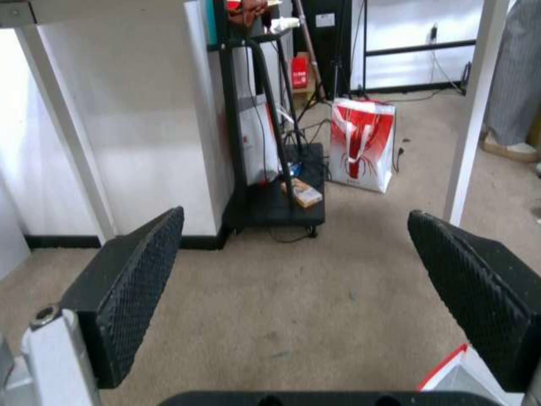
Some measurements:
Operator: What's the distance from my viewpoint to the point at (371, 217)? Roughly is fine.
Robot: Measured from the camera, the point at (371, 217) is 45in away.
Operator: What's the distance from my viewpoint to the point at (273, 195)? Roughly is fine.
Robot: Measured from the camera, the point at (273, 195) is 46in away.
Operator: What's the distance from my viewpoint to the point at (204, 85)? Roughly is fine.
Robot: Measured from the camera, the point at (204, 85) is 37in away.
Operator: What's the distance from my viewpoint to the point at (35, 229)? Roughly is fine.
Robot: Measured from the camera, the point at (35, 229) is 47in away.
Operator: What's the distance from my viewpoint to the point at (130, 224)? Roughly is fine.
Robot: Measured from the camera, the point at (130, 224) is 43in away.
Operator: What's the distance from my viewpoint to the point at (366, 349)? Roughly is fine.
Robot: Measured from the camera, the point at (366, 349) is 28in away.
